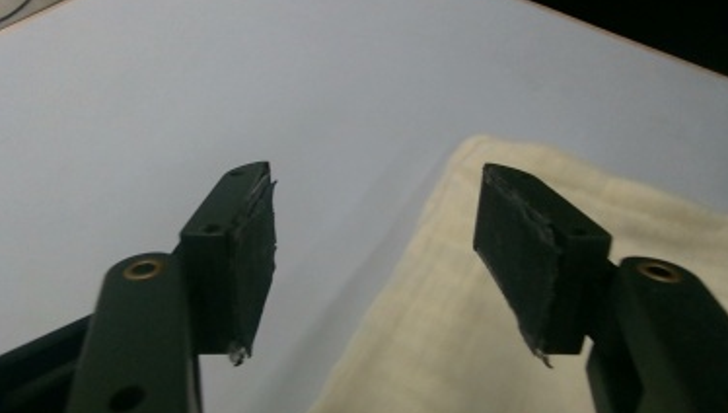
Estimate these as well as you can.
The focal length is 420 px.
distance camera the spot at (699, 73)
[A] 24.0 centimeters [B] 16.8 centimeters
A
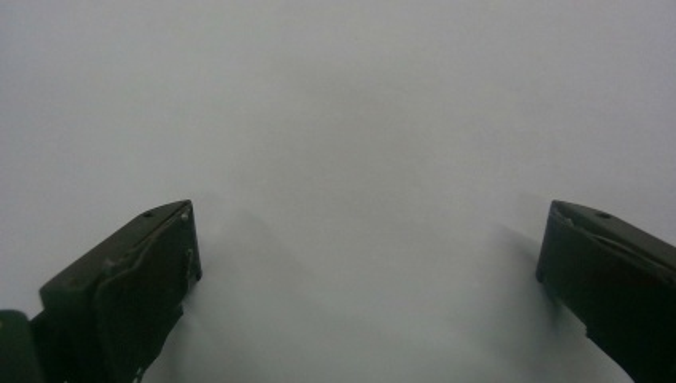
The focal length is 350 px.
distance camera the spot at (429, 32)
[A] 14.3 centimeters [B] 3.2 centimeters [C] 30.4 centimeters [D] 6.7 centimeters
A
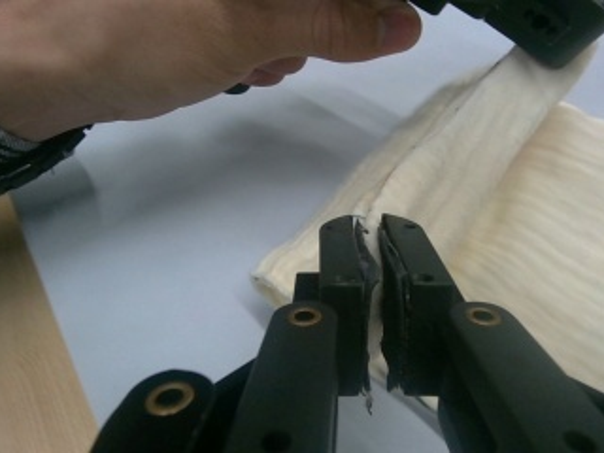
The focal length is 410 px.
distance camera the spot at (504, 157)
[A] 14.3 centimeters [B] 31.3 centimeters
A
